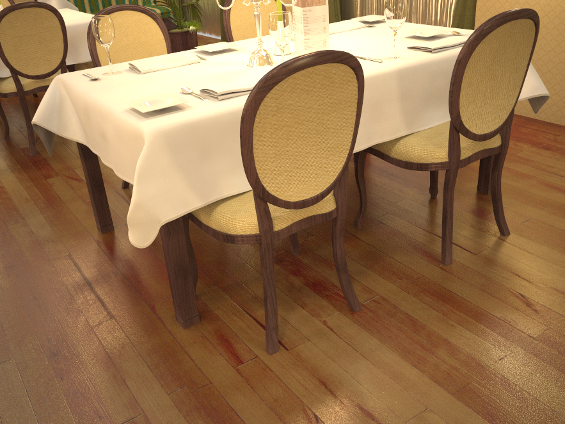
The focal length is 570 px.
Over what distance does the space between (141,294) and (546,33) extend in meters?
2.90

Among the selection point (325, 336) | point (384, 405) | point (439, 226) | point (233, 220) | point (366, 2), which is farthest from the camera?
point (366, 2)

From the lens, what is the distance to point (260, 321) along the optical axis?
2.03 metres

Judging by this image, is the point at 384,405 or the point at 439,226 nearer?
the point at 384,405

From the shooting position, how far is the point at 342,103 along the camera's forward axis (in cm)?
167

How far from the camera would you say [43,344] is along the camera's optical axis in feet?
6.55

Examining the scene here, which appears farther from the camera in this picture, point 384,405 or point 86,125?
point 86,125

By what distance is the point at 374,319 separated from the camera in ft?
6.56

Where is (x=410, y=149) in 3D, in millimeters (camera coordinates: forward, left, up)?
(2198, -495, 241)

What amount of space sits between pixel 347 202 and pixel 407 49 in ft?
2.64

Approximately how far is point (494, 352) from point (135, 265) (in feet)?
4.78

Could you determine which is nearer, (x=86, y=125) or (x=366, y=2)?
(x=86, y=125)

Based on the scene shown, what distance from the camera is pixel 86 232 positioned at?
2.73 metres

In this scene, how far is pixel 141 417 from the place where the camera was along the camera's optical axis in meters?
1.66

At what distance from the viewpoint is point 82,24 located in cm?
392

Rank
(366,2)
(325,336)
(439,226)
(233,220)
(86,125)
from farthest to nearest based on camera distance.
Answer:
(366,2)
(439,226)
(86,125)
(325,336)
(233,220)

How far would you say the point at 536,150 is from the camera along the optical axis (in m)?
3.27

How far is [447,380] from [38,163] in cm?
294

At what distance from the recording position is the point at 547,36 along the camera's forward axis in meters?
3.51

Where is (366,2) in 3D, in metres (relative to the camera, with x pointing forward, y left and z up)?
(4.96, -0.74, 1.82)

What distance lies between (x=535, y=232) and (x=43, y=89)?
10.0ft

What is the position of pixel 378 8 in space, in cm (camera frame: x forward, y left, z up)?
(487, -82, 175)

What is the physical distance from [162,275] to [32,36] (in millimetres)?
2085
